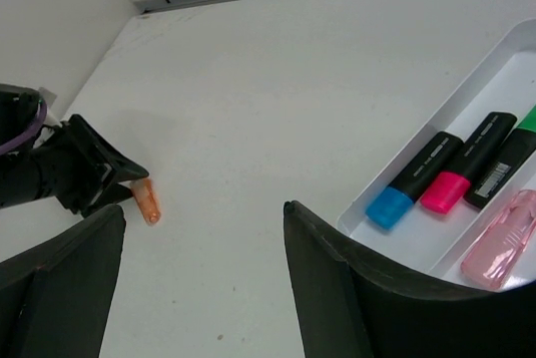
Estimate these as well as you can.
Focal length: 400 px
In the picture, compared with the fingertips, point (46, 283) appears lower.
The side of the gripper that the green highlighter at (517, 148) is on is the right.
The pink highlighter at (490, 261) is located 0.248 m from the end effector's fingertips.
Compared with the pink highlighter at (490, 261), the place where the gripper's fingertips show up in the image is higher.
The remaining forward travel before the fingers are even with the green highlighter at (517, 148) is 0.124 m.
